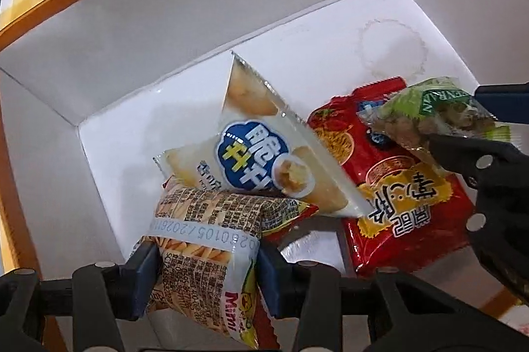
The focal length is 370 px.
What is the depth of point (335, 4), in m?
0.258
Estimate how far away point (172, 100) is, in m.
0.256
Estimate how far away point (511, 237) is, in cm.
7.5
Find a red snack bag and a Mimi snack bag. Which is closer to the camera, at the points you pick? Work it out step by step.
Red snack bag: pixel (415, 222), depth ≈ 17.7 cm
Mimi snack bag: pixel (206, 236), depth ≈ 13.6 cm
Comparison: 13.6 < 17.7
Closer: Mimi snack bag
